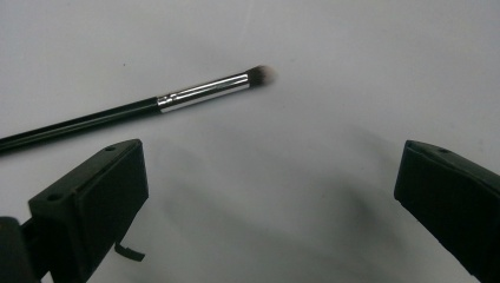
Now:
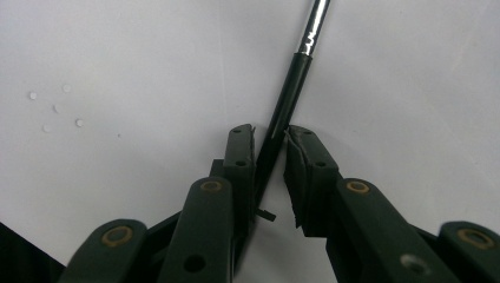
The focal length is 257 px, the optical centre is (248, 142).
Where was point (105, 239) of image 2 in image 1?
on the gripper
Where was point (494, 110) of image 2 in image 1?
[289, 62]
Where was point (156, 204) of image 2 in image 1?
out of view
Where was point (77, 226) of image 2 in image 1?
out of view
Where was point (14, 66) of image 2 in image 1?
out of view
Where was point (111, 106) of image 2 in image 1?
out of view
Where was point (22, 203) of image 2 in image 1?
out of view
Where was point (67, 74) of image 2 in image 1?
out of view
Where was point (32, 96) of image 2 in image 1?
out of view
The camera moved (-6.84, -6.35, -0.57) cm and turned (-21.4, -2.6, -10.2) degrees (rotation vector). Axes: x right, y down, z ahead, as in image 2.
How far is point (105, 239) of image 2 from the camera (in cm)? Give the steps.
Match in image 1: it moves with the camera, so can't triangulate
Estimated depth ~ 5.6 cm
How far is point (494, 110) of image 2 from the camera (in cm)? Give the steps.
Match in image 1: (289, 62)
Lens distortion: small
Corrected for the turn = (289, 62) rotated by (21.4, 2.6, 10.2) degrees = (338, -52)
Parallax in y = -52 - 110 = -162 px
Pixels from centre = -52 - 142 = -194 px
Depth = (focal length * move down - pixels from centre * move ahead) / parallax = (257 * (-6.35) - (-194) * (-0.57)) / (-162) = (-1631.95 - 110.58) / (-162) = -1742.53 / (-162) = 10.8 cm
